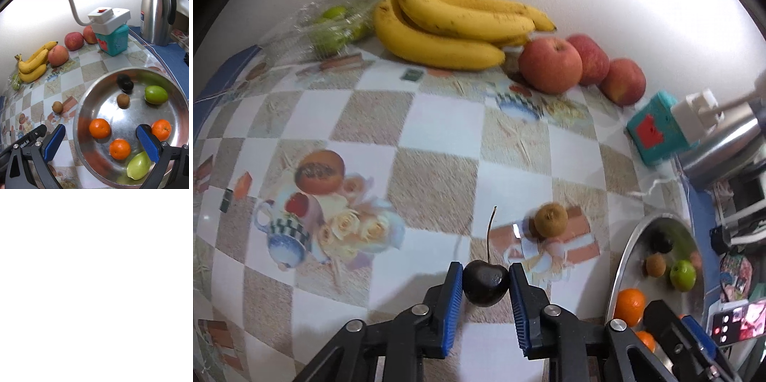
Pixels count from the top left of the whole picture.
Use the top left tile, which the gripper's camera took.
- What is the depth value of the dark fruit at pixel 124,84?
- ~170 mm
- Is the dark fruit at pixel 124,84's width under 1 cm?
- No
